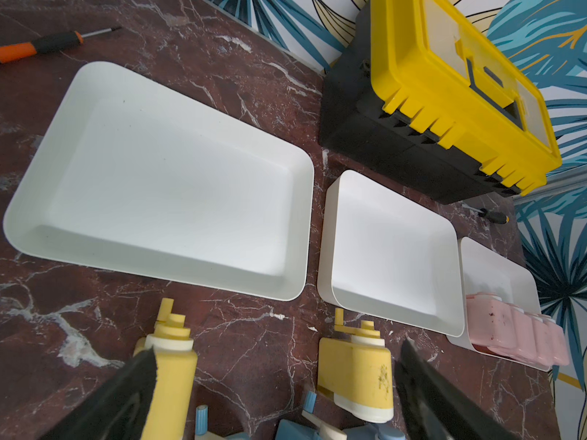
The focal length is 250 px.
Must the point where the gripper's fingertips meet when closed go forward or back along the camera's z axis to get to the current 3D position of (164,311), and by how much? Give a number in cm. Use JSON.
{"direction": "forward", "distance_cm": 12.8}

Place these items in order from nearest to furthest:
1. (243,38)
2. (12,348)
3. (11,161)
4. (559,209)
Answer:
1. (12,348)
2. (11,161)
3. (243,38)
4. (559,209)

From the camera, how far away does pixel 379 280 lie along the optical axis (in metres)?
0.403

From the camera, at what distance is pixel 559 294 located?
67.0 centimetres

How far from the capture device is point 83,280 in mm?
214

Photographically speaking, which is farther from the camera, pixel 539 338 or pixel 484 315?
pixel 539 338

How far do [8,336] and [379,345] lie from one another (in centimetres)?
33.5

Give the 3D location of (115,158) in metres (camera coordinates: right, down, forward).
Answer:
(-0.192, -0.062, 0.250)

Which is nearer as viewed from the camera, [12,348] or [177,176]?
[12,348]

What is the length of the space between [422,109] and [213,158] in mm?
258

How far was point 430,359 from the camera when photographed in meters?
0.421

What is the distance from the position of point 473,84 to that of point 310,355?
1.217 feet

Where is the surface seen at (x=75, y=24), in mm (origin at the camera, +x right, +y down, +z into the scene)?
(-251, -210, 263)

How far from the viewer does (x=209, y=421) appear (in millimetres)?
239

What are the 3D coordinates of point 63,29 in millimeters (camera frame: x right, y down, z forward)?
(-257, -200, 256)

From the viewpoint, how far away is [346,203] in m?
0.406

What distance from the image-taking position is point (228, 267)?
0.931 feet

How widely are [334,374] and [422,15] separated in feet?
1.293

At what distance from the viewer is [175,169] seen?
11.01 inches

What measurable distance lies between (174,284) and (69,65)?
0.251 metres

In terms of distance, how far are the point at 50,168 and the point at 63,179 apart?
18 millimetres

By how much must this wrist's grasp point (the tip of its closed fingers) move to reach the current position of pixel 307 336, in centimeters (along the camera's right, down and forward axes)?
(2.4, 8.9, 22.2)

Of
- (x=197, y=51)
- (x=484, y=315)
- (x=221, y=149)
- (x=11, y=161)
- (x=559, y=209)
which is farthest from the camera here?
(x=559, y=209)

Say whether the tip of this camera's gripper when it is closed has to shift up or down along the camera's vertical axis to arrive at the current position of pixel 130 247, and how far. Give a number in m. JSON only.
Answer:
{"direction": "up", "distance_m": 0.024}

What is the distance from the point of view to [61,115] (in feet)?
0.666

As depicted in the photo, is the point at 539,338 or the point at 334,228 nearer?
the point at 334,228

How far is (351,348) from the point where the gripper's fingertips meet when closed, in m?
0.206
